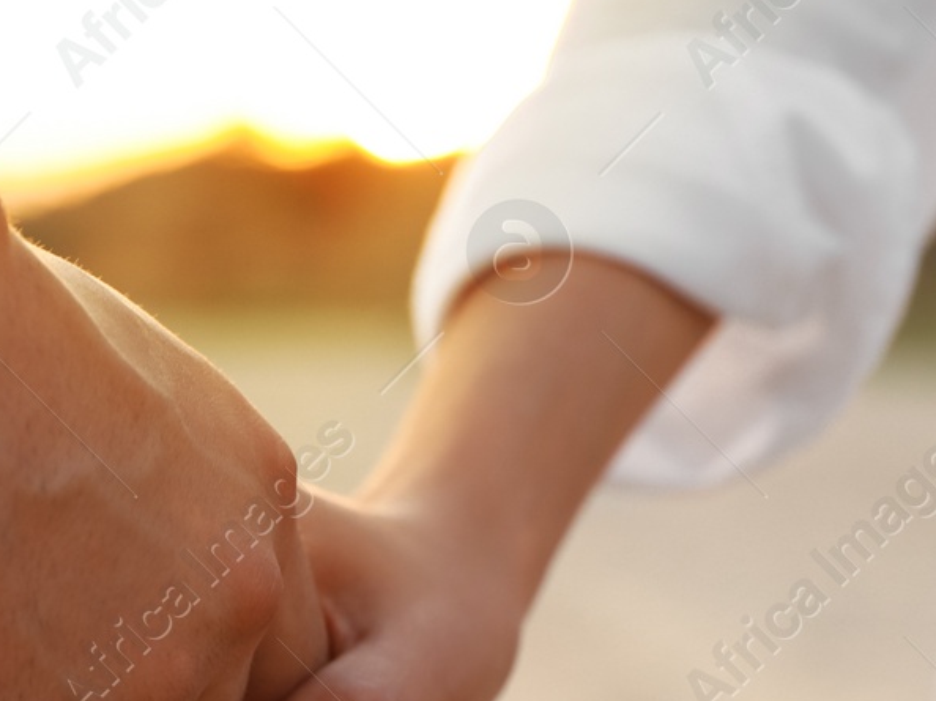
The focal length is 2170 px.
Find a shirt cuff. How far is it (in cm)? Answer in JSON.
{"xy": [708, 230], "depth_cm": 57.0}
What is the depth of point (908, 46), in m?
0.609
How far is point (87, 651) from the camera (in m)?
0.446
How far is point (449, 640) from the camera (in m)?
0.558
